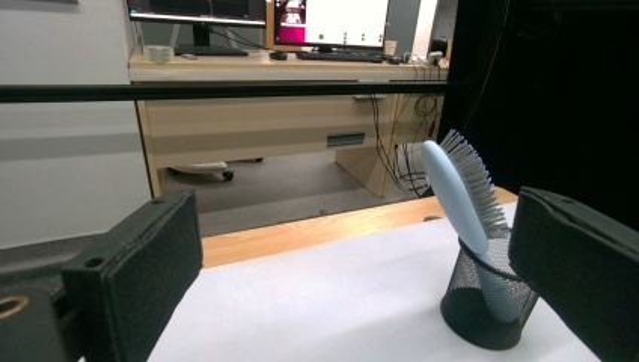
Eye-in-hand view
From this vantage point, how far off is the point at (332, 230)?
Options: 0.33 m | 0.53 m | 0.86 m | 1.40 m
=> 0.53 m
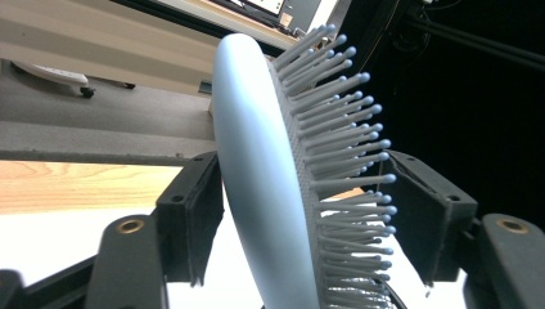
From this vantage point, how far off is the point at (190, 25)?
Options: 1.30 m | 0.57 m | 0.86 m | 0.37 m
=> 0.86 m
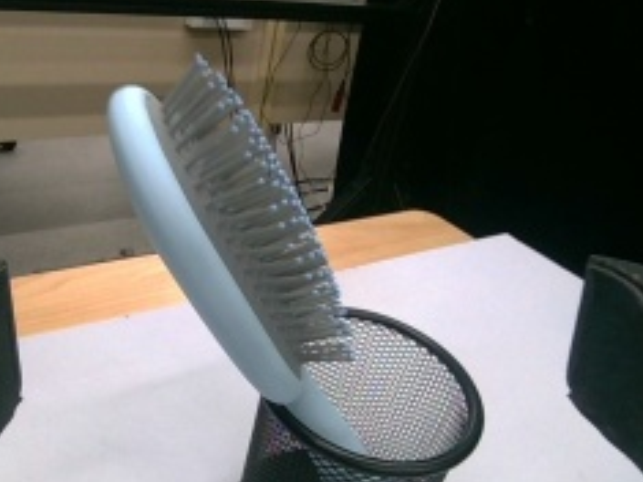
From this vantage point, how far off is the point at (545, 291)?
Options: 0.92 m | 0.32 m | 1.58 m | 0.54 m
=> 0.54 m
